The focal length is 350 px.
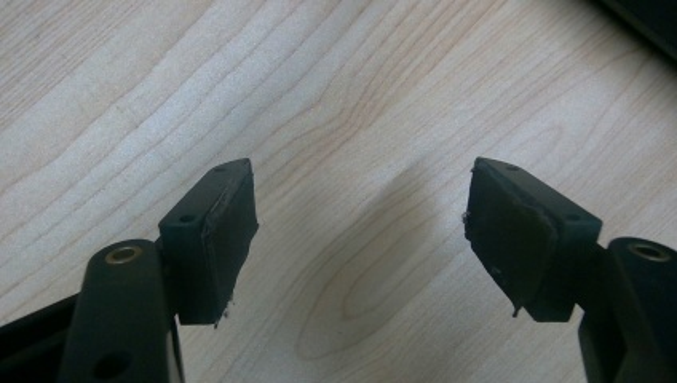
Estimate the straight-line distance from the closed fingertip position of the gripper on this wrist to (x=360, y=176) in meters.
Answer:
0.019

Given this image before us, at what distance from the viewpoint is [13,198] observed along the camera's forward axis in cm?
12.3

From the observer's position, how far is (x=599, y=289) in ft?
0.221

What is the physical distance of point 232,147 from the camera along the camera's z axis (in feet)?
0.412

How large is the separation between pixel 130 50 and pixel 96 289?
0.100 metres

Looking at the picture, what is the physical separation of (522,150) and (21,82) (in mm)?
185

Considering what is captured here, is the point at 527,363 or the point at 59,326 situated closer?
the point at 59,326

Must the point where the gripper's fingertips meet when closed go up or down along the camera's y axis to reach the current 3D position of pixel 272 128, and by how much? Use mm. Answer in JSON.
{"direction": "up", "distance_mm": 18}

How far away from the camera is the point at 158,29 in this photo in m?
0.126

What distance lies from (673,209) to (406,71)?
11.2 cm

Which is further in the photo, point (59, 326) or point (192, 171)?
point (192, 171)

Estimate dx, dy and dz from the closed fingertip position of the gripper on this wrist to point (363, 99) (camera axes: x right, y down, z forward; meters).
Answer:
(0.004, -0.029, 0.019)

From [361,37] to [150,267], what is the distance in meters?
0.104

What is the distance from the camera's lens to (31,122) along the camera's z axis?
0.408ft

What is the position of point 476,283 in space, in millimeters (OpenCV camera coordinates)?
(50, 33, 126)

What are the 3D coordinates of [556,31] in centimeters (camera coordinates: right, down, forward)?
(8.2, -6.0, 12.9)

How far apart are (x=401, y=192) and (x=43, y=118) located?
132 mm

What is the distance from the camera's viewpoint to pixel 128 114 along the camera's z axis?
12.5 cm

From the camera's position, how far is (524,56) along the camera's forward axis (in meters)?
0.129

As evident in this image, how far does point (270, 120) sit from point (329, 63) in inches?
1.19

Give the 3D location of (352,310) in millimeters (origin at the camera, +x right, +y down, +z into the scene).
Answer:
(5, 43, 125)

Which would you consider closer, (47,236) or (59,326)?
(59,326)

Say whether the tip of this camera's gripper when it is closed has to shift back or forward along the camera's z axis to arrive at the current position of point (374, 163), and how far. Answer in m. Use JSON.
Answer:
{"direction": "forward", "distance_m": 0.019}

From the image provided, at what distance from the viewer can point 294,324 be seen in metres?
0.124

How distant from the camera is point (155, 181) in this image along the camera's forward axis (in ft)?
0.409
